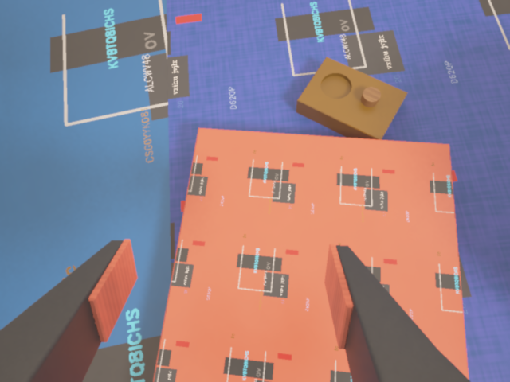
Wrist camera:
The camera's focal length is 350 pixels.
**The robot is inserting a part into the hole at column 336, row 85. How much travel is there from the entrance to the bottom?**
0.003 metres

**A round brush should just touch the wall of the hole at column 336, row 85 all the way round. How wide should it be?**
0.022 metres

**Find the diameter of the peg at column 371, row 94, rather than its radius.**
0.012 metres

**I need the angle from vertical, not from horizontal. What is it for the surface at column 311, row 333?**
90°

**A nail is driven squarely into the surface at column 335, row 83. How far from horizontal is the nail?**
90°

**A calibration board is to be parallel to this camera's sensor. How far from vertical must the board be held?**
70°

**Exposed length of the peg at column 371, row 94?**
0.007 metres

